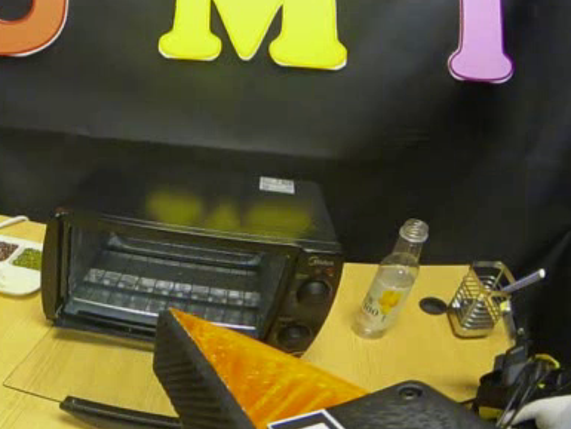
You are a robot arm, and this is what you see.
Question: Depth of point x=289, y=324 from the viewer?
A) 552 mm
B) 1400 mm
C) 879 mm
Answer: A

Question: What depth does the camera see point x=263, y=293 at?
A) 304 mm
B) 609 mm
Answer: B

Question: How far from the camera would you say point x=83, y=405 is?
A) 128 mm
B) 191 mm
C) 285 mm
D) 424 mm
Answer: D

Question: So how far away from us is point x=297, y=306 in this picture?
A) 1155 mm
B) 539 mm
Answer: B

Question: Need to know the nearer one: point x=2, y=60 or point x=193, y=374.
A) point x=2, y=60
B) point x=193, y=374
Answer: B

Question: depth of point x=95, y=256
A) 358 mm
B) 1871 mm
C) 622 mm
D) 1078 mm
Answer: C

